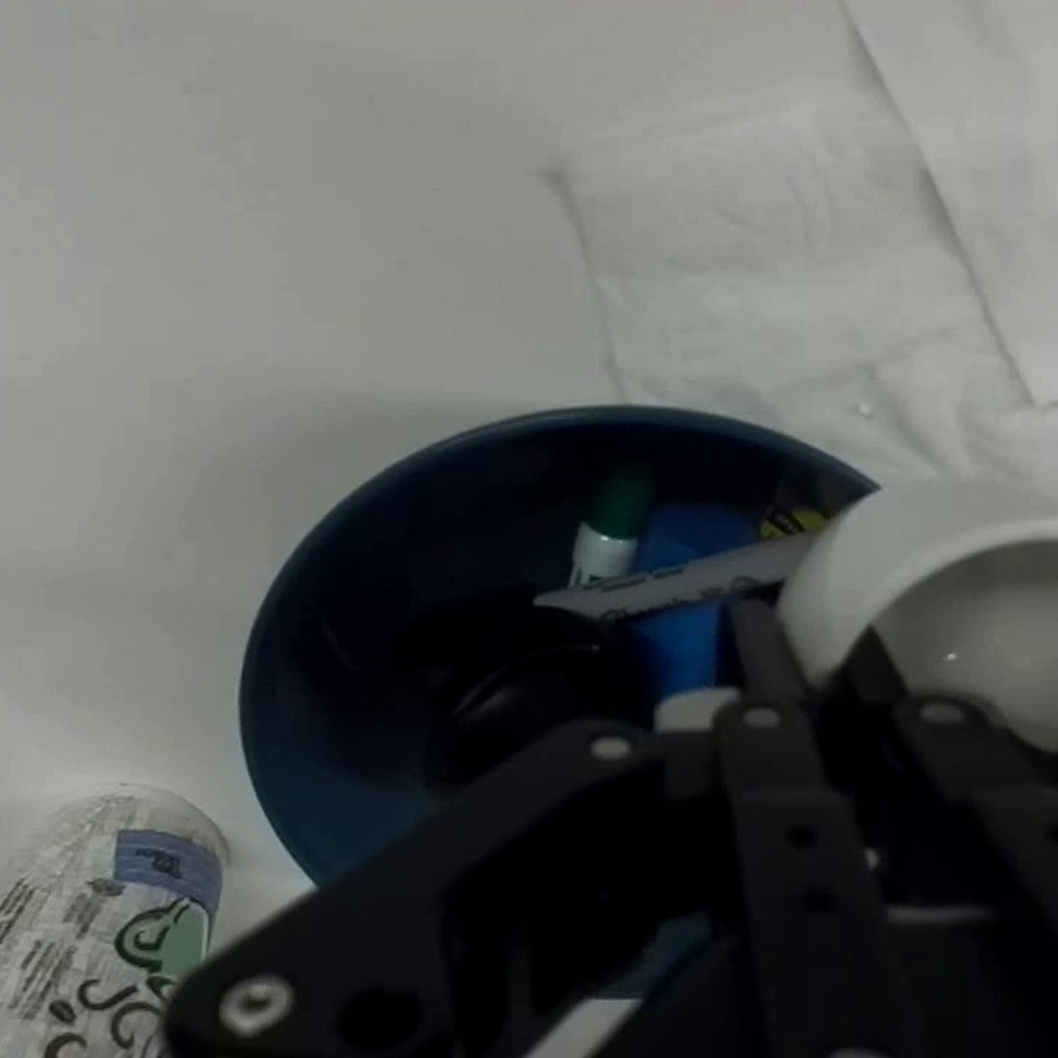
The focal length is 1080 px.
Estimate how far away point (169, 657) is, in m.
0.316
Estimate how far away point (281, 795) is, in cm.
26.2
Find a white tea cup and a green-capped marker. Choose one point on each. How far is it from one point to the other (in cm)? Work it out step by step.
White tea cup: at (1027, 626), depth ~ 19.3 cm
Green-capped marker: at (606, 535), depth ~ 27.4 cm
Gap across the image ~ 7.7 cm
Depth gap = 27.4 - 19.3 = 8.1 cm
Total distance = sqrt(gap across the image**2 + depth gap**2) = sqrt(7.7**2 + 8.1**2) = 11.2 cm
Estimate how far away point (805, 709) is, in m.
0.135
